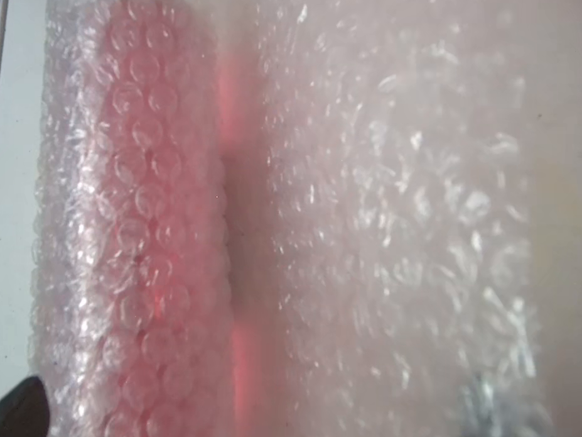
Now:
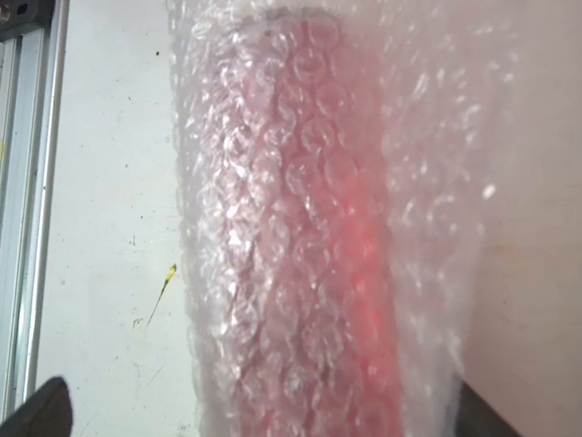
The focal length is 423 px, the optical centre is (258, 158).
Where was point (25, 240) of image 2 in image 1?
out of view
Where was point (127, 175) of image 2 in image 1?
hidden
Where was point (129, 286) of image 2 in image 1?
hidden
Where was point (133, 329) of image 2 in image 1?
hidden
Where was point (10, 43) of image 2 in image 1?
out of view
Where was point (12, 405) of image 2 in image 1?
out of view
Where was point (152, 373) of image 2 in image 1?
hidden
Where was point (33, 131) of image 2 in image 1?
out of view
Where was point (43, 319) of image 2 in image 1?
out of view
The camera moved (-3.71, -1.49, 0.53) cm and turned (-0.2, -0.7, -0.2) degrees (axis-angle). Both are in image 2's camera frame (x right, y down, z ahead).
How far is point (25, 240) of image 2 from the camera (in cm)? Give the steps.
In image 1: out of view, so can't triangulate
Depth by eye ~ 25.5 cm
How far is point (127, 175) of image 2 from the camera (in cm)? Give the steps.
In image 1: hidden, so can't triangulate
Depth by eye ~ 22.5 cm
